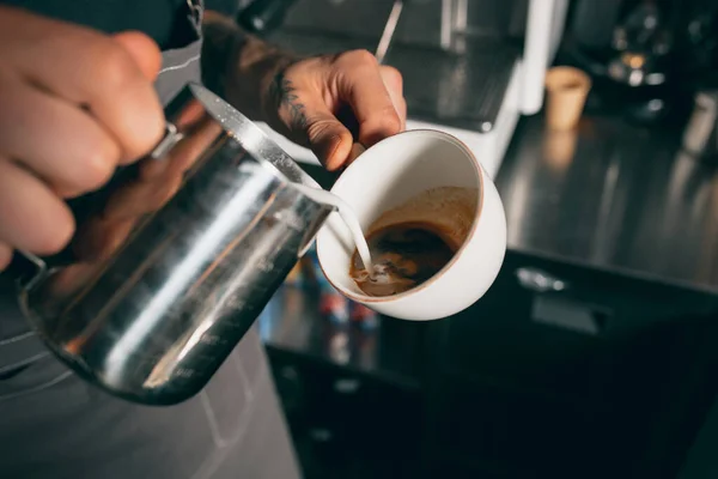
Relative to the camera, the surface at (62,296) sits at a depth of 36.3 cm.
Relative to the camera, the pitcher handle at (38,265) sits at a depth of 35.8 cm.
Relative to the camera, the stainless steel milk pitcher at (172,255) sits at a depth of 36.0 cm.
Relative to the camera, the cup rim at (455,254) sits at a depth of 40.3 cm.
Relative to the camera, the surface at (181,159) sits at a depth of 35.4 cm.
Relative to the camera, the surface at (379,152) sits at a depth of 43.7 cm.
